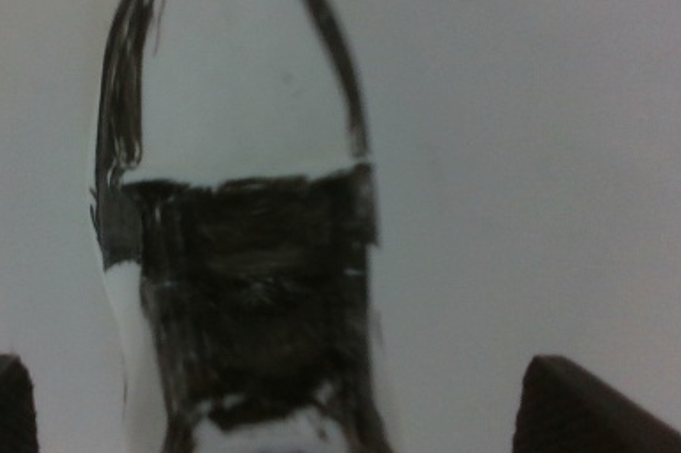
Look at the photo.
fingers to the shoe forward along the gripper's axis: 2.1 centimeters.
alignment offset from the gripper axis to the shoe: Left 0.7 centimeters, then up 2.8 centimeters.
